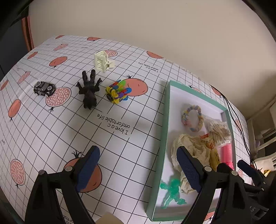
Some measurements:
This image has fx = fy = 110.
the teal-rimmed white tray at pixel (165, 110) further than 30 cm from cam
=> No.
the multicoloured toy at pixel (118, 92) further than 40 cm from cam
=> No.
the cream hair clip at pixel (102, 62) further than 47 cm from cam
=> No.
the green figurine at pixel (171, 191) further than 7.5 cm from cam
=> Yes.
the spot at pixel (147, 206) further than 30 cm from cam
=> No.
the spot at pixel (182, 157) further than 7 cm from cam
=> Yes.
